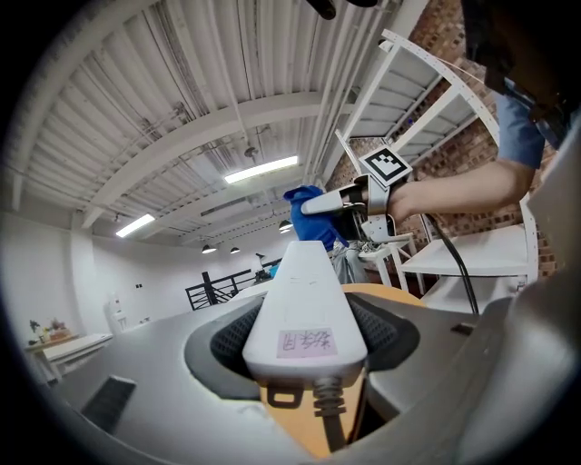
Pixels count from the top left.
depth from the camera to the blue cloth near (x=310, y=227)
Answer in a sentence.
It's 0.220 m away.
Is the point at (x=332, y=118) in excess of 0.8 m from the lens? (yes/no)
Yes.
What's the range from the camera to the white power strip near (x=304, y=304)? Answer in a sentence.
The camera is 0.087 m from the white power strip near (x=304, y=304).
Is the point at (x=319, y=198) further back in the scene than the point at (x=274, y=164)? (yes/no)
No.
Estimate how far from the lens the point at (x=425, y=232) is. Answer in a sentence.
Its depth is about 1.183 m.
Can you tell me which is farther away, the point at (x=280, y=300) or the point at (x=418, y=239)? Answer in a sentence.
The point at (x=418, y=239) is deeper.
